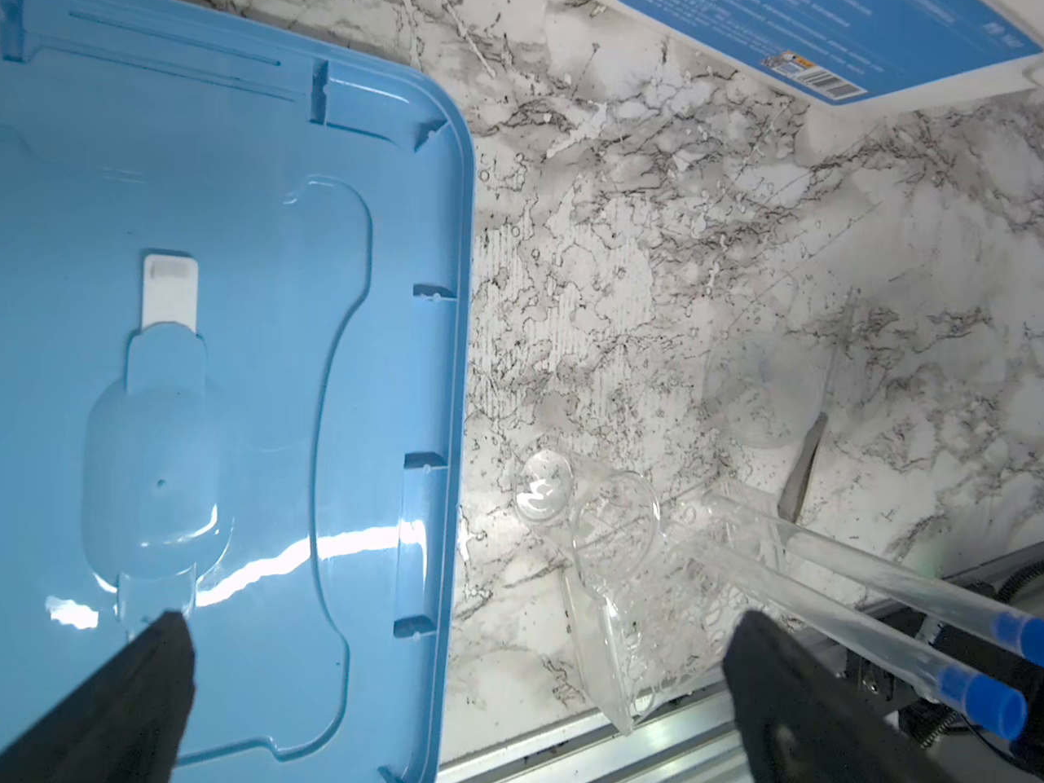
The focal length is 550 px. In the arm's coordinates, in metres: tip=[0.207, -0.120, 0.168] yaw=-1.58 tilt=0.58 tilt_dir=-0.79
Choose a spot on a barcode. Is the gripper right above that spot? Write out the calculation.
Barcode: at (829, 85)
Spot straight below the gripper: (298, 437)
Offset right in the image ≈ 0.304 m
Offset up in the image ≈ 0.174 m
Image right, in the arm's axes = (cos(yaw), sin(yaw)) = (cos(-1.58), sin(-1.58)) = (-0.009, -1.000)
Image up, in the arm's axes = (-sin(yaw), cos(yaw)) = (1.000, -0.009)
Move = offset right · image right + offset up · image up = 0.304 · (-0.009, -1.000) + 0.174 · (1.000, -0.009) = (0.171, -0.306) m
New position = tip + move = (0.207, -0.120) + (0.171, -0.306) = (0.378, -0.426) m
Length of the move = √(0.171² + (-0.306)²) = 0.351 m
Lined up (within 0.02 m)? 0.351 ≥ 0.02, so no
